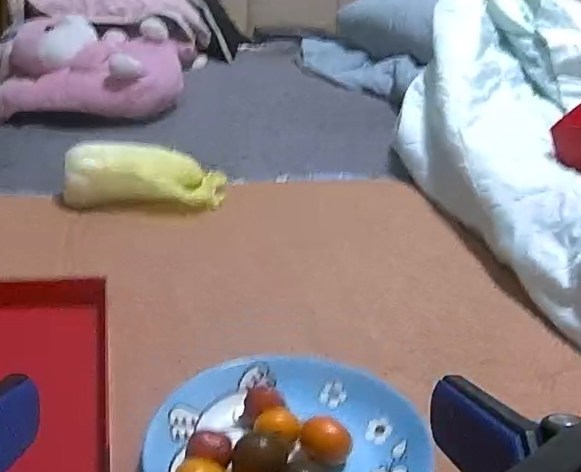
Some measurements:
As seen in the photo, which lies farther from the camera: the spot at 142,374 or the blue plate @ 388,445? Reply in plain English.
=> The spot at 142,374, by depth.
What's the depth of the yellow-green cabbage @ 140,189 in this frame (m)? Reply in plain English.
=> Approximately 0.752 metres.
What distance separates the spot at 119,292 from the yellow-green cabbage @ 140,189 (m)? Reply in plain English.
=> My estimate is 0.193 metres.
Say the depth of the spot at 279,422. In m, please. Reply in plain English.
=> It's 0.426 metres away.
